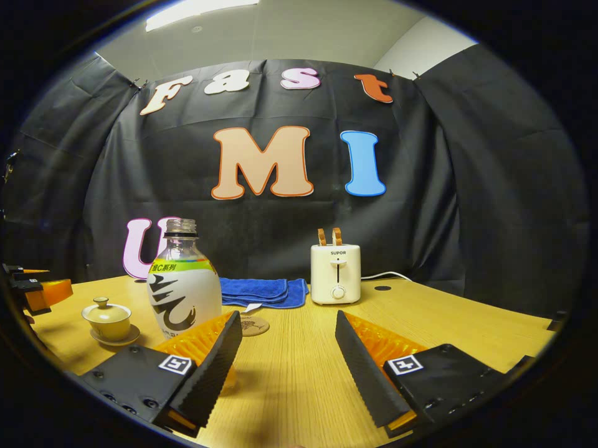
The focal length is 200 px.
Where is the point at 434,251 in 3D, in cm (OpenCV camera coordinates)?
(58.5, 13.0, 71.0)

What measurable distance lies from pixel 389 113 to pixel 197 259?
3.362 feet

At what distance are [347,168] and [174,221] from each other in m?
0.701

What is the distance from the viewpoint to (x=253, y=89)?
708 mm

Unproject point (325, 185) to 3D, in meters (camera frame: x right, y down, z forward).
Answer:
(0.099, -0.165, 0.727)

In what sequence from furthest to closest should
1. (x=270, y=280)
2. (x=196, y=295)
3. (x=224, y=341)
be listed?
(x=270, y=280), (x=196, y=295), (x=224, y=341)

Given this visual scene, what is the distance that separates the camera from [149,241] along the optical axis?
2.187 feet

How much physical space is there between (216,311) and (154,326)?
29.8cm

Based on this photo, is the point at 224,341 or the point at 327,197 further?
the point at 327,197

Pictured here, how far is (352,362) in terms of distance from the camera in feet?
0.308

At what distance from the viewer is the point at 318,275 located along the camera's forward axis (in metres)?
0.488

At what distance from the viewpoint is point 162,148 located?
0.673 meters

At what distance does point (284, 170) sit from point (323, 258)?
0.413 meters

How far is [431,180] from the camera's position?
2.356 ft

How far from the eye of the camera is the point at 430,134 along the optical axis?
0.711 m

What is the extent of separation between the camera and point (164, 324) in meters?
0.112

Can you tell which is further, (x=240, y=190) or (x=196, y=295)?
(x=240, y=190)

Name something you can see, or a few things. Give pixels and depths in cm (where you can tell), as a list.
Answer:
- cup [107, 319]
- bottle [184, 292]: 12.2 cm
- tabletop [455, 323]
